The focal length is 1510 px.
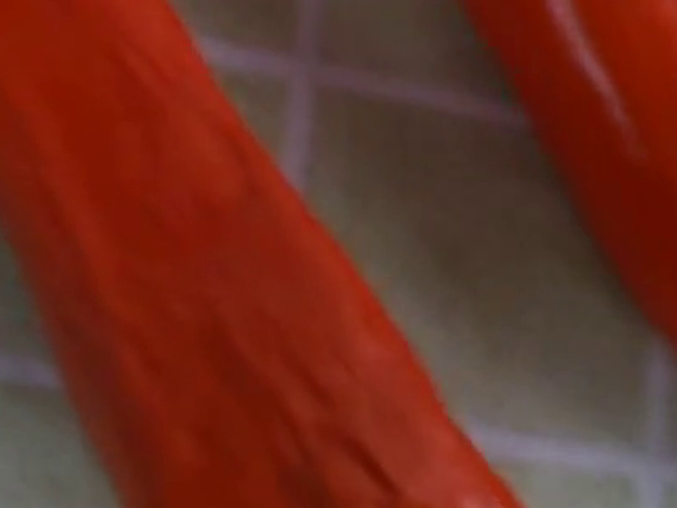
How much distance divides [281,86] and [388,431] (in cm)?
5.3

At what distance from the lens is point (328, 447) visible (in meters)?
0.142

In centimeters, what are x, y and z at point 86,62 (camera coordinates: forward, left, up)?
(15.1, 2.4, 1.8)

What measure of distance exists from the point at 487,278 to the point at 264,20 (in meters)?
0.040

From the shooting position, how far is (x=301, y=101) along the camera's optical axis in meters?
0.181

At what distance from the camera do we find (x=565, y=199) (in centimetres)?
18.3

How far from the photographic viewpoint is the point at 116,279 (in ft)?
0.480

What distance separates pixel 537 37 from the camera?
16.8 cm

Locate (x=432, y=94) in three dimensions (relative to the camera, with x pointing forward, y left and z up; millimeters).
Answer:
(183, -11, 19)

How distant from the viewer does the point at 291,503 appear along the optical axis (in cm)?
14.0

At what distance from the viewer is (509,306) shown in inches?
7.11

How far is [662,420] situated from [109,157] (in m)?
0.075

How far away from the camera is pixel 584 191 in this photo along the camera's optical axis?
0.174 metres

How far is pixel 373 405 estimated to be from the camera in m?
0.144

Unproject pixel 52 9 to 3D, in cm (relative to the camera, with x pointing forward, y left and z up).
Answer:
(15.2, 2.7, 2.3)

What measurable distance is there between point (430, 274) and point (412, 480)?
42mm

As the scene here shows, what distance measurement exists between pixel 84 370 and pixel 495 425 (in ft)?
0.174

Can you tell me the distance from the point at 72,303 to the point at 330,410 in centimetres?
2.7
